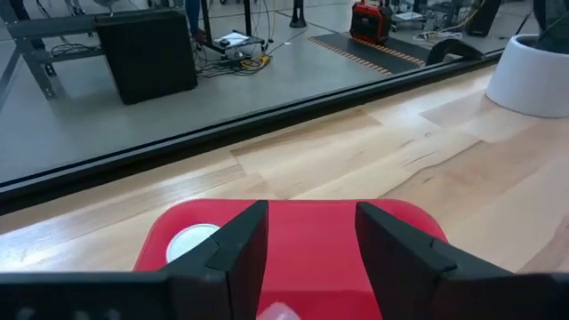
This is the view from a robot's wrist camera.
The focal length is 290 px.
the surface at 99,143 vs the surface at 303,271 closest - the surface at 303,271
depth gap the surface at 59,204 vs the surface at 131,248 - 3 cm
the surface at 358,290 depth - 13 cm
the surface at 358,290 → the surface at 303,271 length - 3 cm
